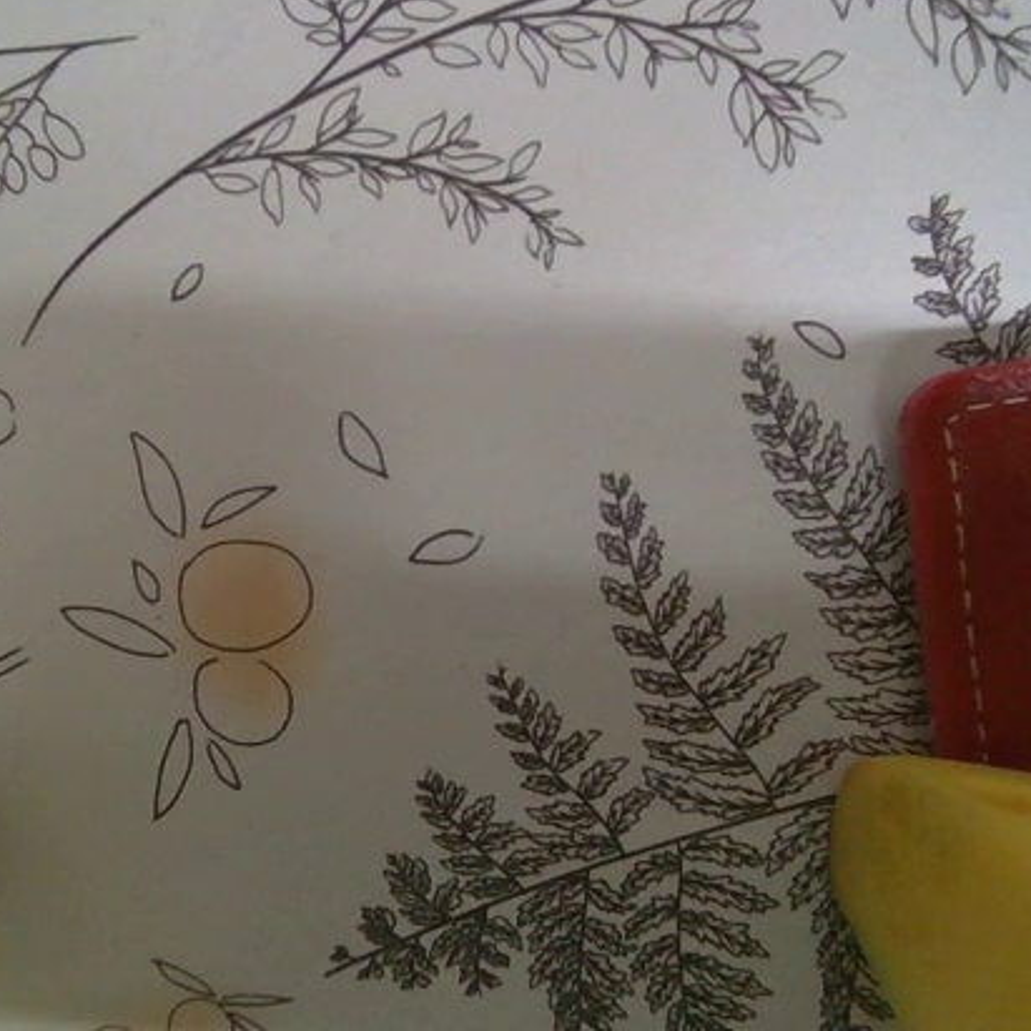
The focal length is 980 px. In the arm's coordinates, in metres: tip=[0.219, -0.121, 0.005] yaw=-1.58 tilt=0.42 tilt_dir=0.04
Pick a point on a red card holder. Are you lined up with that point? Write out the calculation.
Red card holder: pixel (994, 435)
Where the gripper would land: (456, 788)
Offset right in the image ≈ 0.047 m
Offset up in the image ≈ 0.033 m
Image right, in the arm's axes = (cos(yaw), sin(yaw)) = (cos(-1.58), sin(-1.58)) = (-0.009, -1.000)
Image up, in the arm's axes = (-sin(yaw), cos(yaw)) = (1.000, -0.009)
Move = offset right × image right + offset up × image up = 0.047 × (-0.009, -1.000) + 0.033 × (1.000, -0.009) = (0.033, -0.047) m
Goal = tip + move = (0.219, -0.121) + (0.033, -0.047) = (0.252, -0.168) m
Distance to move = √(0.033² + (-0.047)²) = 0.057 m
Lined up (within 0.02 m)? 0.057 ≥ 0.02, so no
